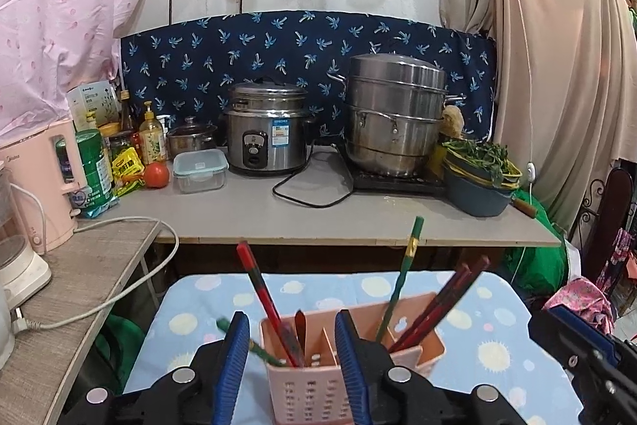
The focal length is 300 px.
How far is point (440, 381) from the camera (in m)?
0.34
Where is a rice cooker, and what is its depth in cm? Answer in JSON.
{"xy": [268, 134], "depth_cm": 76.4}
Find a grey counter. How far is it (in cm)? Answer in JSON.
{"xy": [339, 221], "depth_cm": 64.4}
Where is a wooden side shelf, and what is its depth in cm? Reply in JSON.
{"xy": [47, 314], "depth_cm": 33.4}
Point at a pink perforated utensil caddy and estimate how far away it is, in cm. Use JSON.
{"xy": [315, 392], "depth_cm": 24.4}
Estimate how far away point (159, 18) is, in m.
0.86
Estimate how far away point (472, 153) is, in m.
0.64
